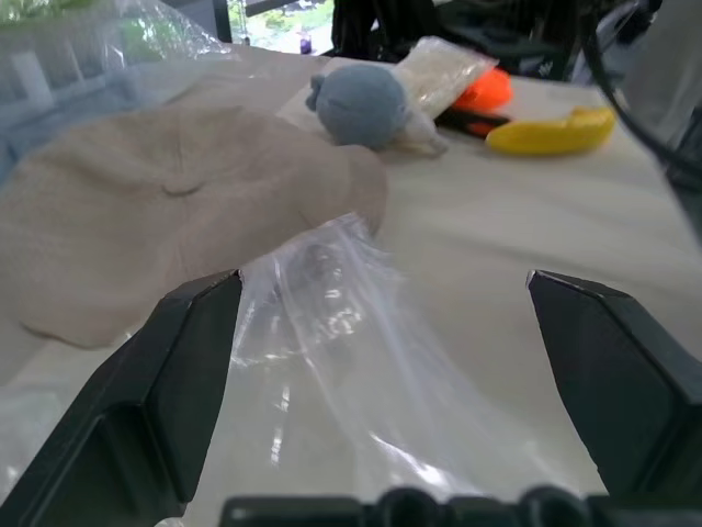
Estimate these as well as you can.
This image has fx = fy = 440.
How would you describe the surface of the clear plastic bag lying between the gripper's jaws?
The surface is wrinkled and glossy, with bright reflections along its creases.
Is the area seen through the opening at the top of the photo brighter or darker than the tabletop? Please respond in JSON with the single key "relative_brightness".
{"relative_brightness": "brighter"}
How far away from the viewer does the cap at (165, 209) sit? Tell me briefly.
Looks like 267 millimeters.
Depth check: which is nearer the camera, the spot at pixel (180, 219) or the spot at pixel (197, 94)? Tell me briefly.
The spot at pixel (180, 219) sits closer.
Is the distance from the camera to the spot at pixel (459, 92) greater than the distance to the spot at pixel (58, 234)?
yes
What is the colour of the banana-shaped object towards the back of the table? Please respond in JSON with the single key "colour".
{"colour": "yellow"}
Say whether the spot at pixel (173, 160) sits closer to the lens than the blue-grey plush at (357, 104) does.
yes
